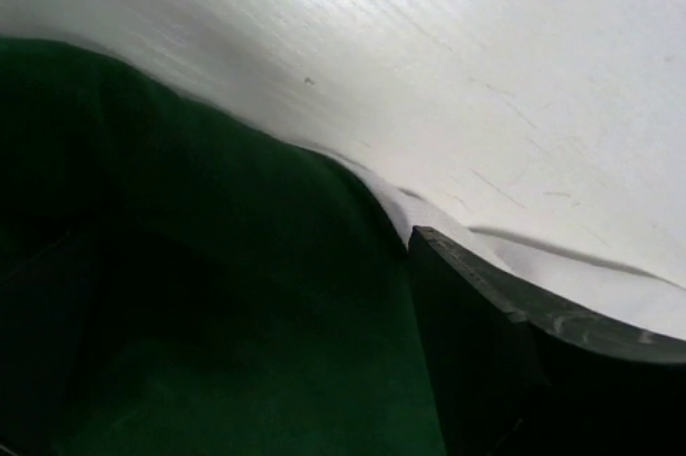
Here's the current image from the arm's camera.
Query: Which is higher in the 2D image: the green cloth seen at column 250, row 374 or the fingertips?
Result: the fingertips
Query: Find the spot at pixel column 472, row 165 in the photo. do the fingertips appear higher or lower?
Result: lower
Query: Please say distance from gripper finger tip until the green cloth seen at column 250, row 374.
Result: 46 millimeters
